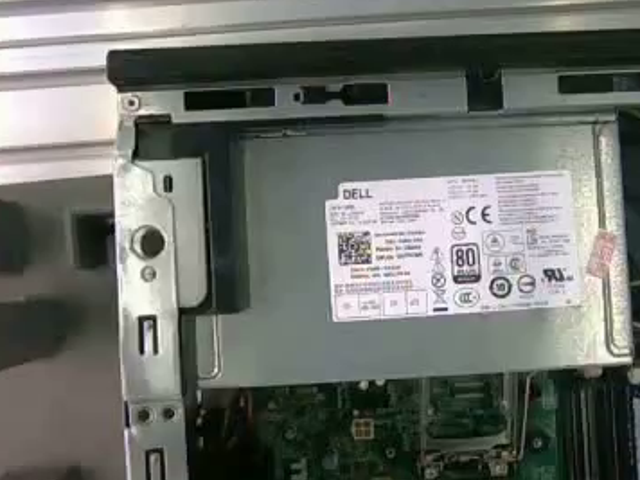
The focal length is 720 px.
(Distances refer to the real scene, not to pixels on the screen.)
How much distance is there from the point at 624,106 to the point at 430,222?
6.9cm

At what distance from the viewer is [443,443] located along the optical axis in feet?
1.153

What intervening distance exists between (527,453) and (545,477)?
0.049ft

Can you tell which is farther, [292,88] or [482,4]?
[482,4]

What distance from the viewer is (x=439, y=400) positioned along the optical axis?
35.7cm

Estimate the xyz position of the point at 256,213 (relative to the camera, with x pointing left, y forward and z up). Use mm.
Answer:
(19, 219, 8)

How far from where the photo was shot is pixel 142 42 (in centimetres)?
38.3

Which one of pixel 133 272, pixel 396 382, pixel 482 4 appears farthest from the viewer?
pixel 482 4

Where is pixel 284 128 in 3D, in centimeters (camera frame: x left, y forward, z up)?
(1.1, 21.9, 3.4)

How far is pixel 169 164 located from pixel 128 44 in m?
0.203

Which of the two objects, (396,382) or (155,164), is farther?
(396,382)

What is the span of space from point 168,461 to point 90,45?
25.8 cm

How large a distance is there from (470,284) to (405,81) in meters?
0.065

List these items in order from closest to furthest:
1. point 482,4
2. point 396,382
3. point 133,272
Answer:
point 133,272
point 396,382
point 482,4

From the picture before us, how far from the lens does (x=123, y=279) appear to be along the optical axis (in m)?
0.204

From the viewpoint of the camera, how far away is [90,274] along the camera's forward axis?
36.9 centimetres

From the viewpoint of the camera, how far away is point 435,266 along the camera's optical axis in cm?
22.0

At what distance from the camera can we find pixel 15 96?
380mm

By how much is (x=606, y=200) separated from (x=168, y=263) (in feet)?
0.445

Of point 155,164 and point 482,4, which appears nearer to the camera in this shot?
point 155,164

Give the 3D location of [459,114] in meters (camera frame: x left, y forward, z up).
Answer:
(-0.042, 0.216, 0.038)

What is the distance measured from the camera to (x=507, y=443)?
352 millimetres

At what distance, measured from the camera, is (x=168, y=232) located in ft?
0.675
